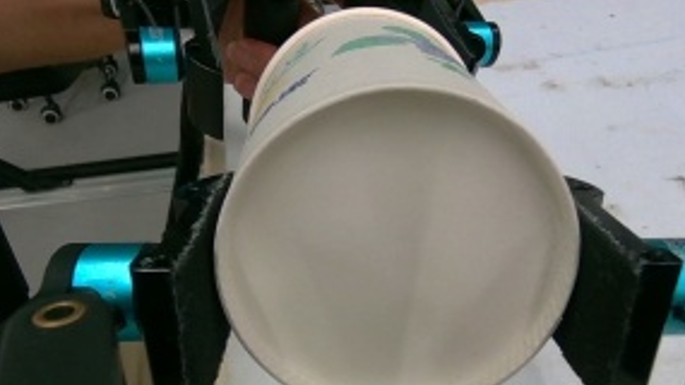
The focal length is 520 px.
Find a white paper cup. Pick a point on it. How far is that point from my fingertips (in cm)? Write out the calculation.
Where the fingertips would meet: at (382, 270), depth ≈ 11.2 cm
White paper cup: at (395, 246), depth ≈ 7.9 cm
Ahead = object depth − fingertip depth = 7.9 − 11.2 = -3.3 cm
Right of the fingertips ≈ -0.1 cm
Down from the fingertips ≈ -0.6 cm
Distance = √(ahead² + right² + down²) = √((-3.3)² + (-0.1)² + (-0.6)²) = 3.4 cm
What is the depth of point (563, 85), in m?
0.385
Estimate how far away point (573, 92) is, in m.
0.376
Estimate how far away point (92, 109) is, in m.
1.640
